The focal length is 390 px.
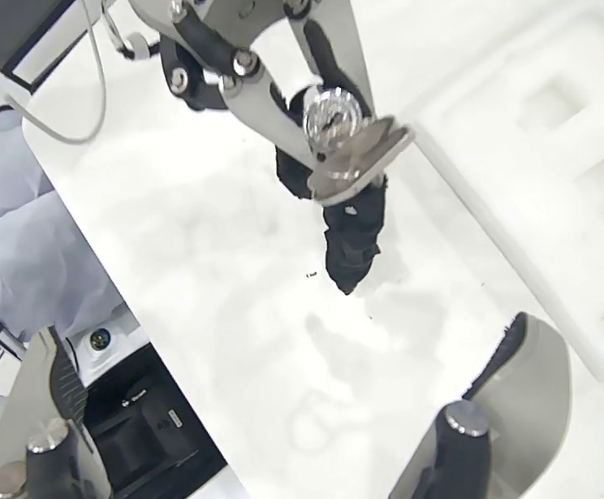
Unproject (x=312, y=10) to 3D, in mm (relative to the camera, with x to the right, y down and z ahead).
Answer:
(3, -89, 154)

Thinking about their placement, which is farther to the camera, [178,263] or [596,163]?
[178,263]

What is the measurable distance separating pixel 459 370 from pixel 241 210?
298mm

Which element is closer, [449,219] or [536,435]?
[536,435]

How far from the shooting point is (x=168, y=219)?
488 millimetres

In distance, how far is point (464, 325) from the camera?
0.395 meters

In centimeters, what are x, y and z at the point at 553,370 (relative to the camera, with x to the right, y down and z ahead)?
(5.4, 2.6, 8.2)

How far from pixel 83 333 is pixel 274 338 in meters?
0.539

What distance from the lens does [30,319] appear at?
0.641 meters

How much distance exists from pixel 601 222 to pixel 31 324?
32.66 inches

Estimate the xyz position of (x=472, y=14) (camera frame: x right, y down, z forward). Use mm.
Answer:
(182, -251, 448)

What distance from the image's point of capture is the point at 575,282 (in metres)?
0.352

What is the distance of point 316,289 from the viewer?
43.5 centimetres

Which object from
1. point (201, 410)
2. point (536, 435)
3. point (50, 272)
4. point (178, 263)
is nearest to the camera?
point (536, 435)

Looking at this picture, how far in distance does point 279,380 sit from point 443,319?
7.42 inches

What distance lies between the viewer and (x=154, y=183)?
49.9 cm

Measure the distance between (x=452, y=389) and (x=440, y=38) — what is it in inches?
14.71

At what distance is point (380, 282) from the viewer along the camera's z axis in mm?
421

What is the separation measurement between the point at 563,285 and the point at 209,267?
0.365 meters

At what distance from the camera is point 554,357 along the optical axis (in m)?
0.085

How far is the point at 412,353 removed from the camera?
1.315 ft

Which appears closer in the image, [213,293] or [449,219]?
[449,219]

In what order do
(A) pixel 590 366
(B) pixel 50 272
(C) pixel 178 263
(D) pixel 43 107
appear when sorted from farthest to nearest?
(B) pixel 50 272 → (D) pixel 43 107 → (C) pixel 178 263 → (A) pixel 590 366
